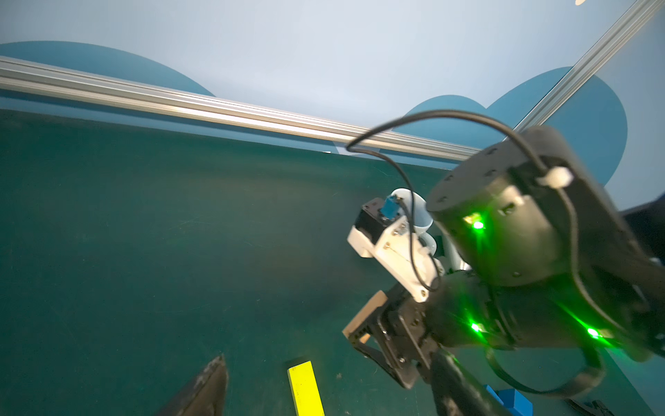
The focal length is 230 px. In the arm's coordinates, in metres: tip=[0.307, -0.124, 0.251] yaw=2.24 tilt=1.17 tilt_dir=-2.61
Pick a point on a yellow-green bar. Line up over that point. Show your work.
Yellow-green bar: pixel (301, 373)
Where the gripper would land: (262, 410)
Offset right in the image: about 0.042 m
Offset up in the image: about 0.035 m
Image right, in the arm's axes = (cos(yaw), sin(yaw)) = (cos(2.24), sin(2.24)) = (-0.620, 0.784)
Image up, in the arm's axes = (-sin(yaw), cos(yaw)) = (-0.784, -0.620)
Move = offset right * image right + offset up * image up = 0.042 * (-0.620, 0.784) + 0.035 * (-0.784, -0.620) = (-0.053, 0.011) m
Target = tip + move = (0.307, -0.124) + (-0.053, 0.011) = (0.254, -0.113) m
Length of the move = sqrt((-0.053)^2 + 0.011^2) = 0.054 m
Lined up before the move (within 0.02 m)? 0.054 >= 0.02, so no
